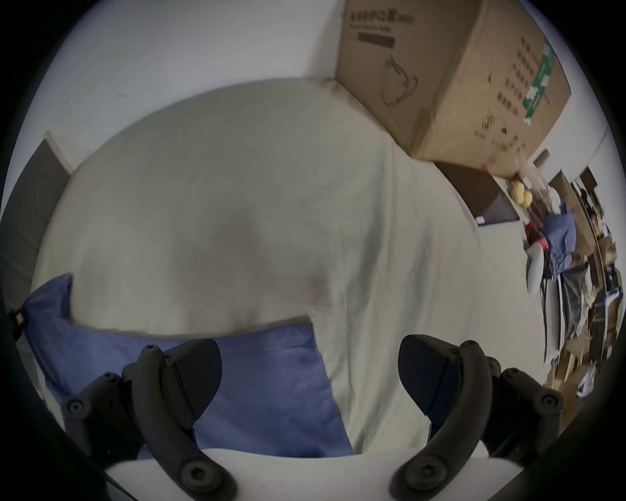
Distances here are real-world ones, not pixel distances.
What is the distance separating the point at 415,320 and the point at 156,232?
324 mm

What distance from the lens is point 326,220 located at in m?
0.207

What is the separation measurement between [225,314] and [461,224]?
1.117ft

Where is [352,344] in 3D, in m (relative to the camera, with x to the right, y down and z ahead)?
(0.037, 0.086, 0.154)

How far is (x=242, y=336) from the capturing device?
149mm

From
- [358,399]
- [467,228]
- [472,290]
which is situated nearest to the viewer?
[358,399]

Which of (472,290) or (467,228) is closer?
(472,290)

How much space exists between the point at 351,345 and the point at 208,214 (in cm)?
21.2

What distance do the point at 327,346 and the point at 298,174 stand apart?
0.683ft

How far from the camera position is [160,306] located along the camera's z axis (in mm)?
148

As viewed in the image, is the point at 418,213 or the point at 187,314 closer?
the point at 187,314

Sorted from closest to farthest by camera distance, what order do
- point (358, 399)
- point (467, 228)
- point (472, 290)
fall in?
point (358, 399), point (472, 290), point (467, 228)

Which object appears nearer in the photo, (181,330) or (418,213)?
(181,330)

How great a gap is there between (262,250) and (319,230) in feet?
0.213

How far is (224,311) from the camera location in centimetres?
15.7

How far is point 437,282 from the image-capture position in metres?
0.186

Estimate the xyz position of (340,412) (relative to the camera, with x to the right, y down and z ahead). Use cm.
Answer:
(2.5, 14.7, 12.6)

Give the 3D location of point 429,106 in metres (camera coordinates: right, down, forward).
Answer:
(0.195, -0.241, 0.205)

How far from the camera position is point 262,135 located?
0.887ft

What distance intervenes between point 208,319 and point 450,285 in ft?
0.898

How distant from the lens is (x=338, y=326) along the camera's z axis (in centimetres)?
16.1

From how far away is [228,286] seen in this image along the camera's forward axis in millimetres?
167

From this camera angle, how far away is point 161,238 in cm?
18.0
